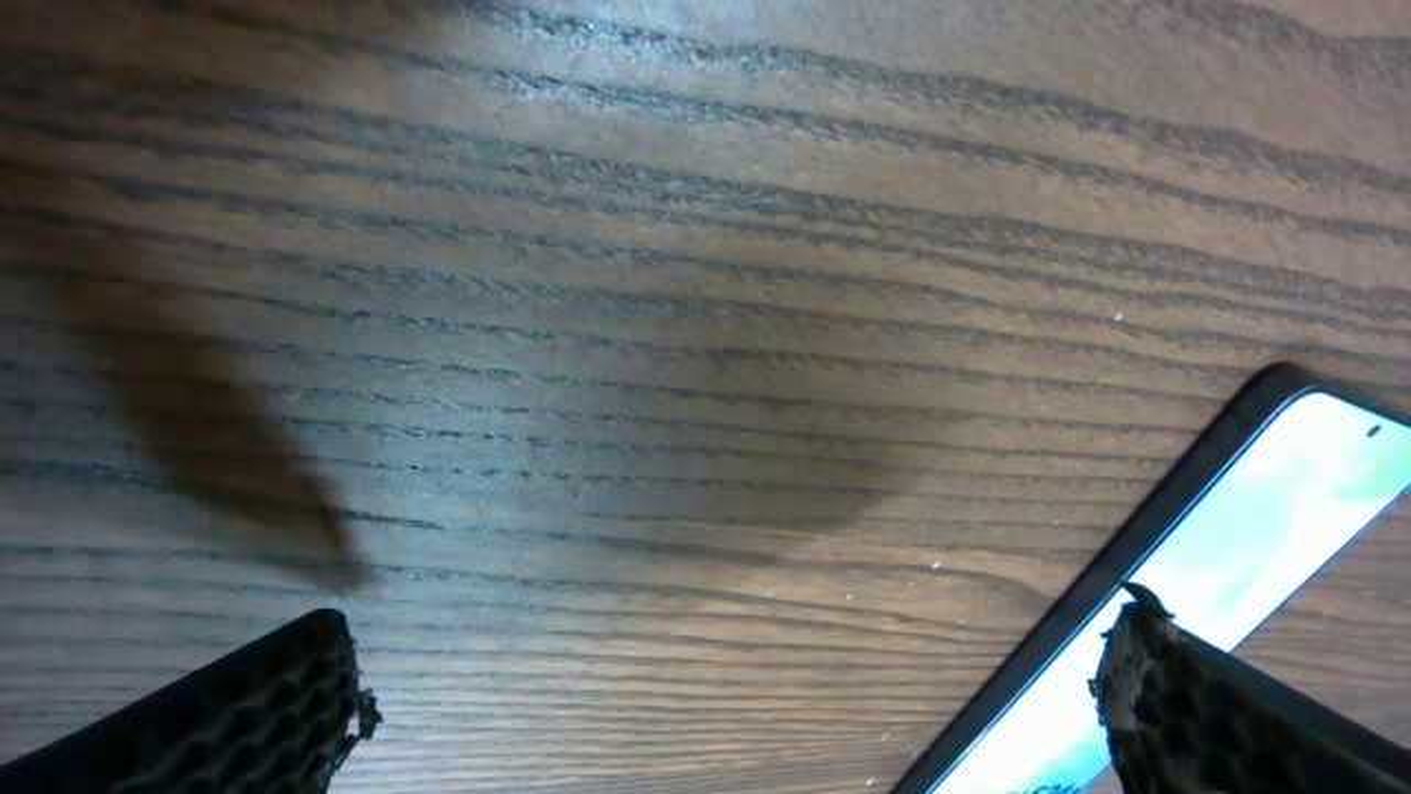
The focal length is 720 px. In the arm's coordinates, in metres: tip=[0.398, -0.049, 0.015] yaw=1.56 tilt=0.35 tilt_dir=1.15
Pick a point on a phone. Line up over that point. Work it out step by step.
Phone: pixel (1290, 475)
Going straight down, the gripper lands at: (653, 526)
Offset right in the image ≈ 0.141 m
Offset up in the image ≈ -0.018 m (measured parallel to the ground, though from here the point appears above the landing spot)
Image right, in the arm's axes = (cos(yaw), sin(yaw)) = (cos(1.56), sin(1.56)) = (0.011, 1.000)
Image up, in the arm's axes = (-sin(yaw), cos(yaw)) = (-1.000, 0.011)
Move = offset right × image right + offset up × image up = 0.141 × (0.011, 1.000) + (-0.018) × (-1.000, 0.011) = (0.020, 0.141) m
Target = tip + move = (0.398, -0.049) + (0.020, 0.141) = (0.418, 0.092) m
Length of the move = √(0.020² + 0.141²) = 0.142 m
Lined up before moving (within 0.02 m)? 0.142 ≥ 0.02, so no
